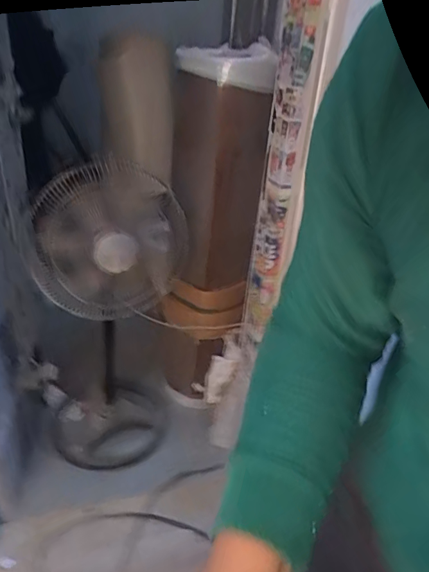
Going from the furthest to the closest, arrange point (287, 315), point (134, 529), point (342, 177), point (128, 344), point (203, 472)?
point (128, 344) → point (203, 472) → point (134, 529) → point (287, 315) → point (342, 177)

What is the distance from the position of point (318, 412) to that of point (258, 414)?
50mm

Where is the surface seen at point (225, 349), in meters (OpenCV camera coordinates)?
(0.035, 0.208, 1.481)

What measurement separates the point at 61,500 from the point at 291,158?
3.713 ft

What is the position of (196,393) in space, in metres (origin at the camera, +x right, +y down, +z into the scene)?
(-0.065, 0.383, 1.616)

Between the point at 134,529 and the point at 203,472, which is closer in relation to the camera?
the point at 134,529

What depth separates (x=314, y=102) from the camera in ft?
2.613

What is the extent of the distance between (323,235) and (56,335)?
1285mm

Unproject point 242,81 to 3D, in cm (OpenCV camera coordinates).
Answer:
(7.5, -54.9, 122.0)

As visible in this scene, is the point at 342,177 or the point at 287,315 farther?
the point at 287,315

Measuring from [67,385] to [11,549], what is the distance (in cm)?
57.4

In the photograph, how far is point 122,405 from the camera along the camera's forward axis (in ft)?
5.303

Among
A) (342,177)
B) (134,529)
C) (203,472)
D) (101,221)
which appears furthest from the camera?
(203,472)

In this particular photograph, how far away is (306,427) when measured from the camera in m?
0.340

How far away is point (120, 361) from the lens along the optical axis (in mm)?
1660

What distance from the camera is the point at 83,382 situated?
1699 millimetres

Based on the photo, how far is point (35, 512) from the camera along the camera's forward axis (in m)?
1.292

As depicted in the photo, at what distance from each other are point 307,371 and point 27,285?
1.039 metres

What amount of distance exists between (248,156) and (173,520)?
3.471 feet

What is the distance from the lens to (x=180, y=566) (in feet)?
3.908

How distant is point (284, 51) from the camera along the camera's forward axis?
2.636 ft

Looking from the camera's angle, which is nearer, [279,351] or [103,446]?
[279,351]

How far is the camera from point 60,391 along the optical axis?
1622 millimetres
